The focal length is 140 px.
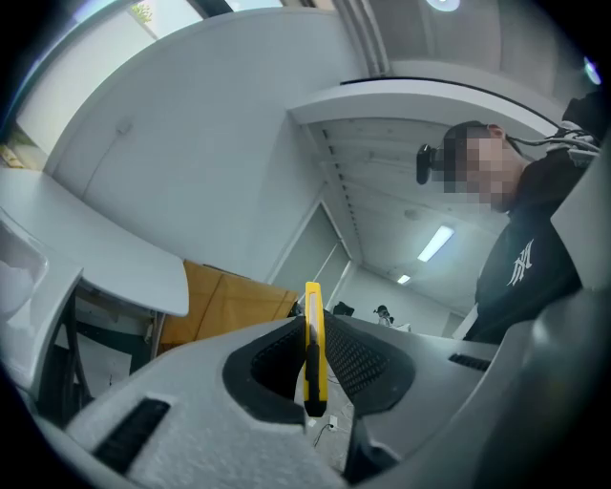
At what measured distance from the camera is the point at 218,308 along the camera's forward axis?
52.95 inches

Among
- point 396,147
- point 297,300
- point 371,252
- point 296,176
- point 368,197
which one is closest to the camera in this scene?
point 396,147

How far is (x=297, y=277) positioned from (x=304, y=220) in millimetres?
1346

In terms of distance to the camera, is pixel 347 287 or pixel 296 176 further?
pixel 347 287

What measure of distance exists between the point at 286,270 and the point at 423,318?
495.0cm

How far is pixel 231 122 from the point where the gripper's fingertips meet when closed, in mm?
1485

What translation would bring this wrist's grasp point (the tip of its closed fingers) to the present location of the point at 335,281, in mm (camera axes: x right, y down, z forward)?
(953, 1217, 4615)

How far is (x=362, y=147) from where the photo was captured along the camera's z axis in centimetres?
149.6

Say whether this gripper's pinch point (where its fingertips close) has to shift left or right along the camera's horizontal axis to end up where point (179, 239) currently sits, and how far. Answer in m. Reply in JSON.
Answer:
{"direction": "left", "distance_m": 1.066}

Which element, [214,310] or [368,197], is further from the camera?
[368,197]

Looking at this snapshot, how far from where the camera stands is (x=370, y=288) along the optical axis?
491.6 centimetres

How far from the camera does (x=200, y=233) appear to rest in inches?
43.41

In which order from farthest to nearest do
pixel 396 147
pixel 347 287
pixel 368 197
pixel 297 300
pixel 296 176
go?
pixel 347 287 → pixel 297 300 → pixel 368 197 → pixel 296 176 → pixel 396 147

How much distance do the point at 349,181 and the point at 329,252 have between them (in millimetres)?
1879

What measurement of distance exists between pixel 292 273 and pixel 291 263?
0.259 meters

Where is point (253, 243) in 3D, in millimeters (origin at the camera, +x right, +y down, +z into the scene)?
(-615, -8, 1590)

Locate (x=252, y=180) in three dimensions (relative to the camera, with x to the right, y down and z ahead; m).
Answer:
(-0.535, -0.626, 1.293)

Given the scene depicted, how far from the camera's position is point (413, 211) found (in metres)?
1.484

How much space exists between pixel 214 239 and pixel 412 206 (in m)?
2.515

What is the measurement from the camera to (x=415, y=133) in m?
0.974

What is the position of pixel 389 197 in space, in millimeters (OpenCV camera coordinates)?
(1226, -698, 1932)

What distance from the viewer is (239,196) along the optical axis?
1.259 meters

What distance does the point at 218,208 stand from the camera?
115.0 cm

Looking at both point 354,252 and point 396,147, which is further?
point 354,252

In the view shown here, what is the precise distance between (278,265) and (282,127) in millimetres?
1725

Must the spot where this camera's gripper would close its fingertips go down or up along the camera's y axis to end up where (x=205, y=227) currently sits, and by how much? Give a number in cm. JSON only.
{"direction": "up", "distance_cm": 19.6}

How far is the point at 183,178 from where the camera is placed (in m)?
0.842
